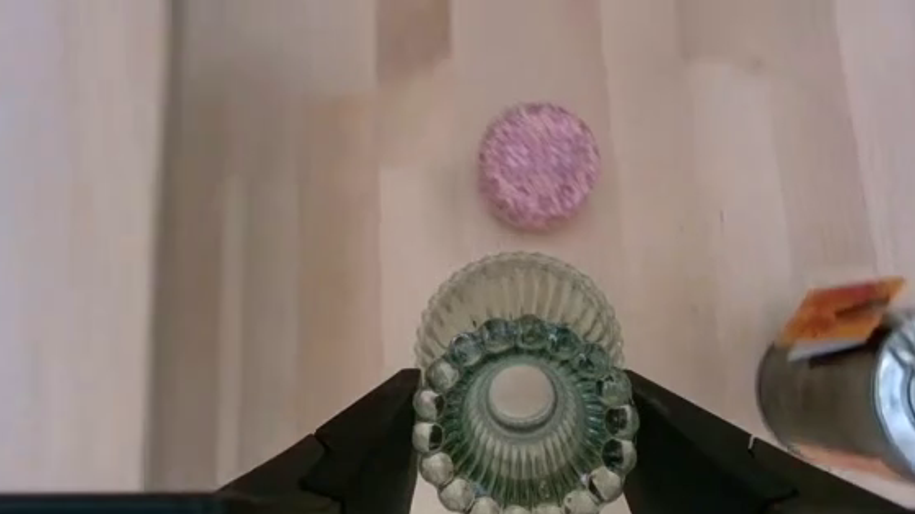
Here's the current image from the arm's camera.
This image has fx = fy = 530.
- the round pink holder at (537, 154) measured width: 6.2 cm
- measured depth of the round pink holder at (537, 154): 27.3 cm
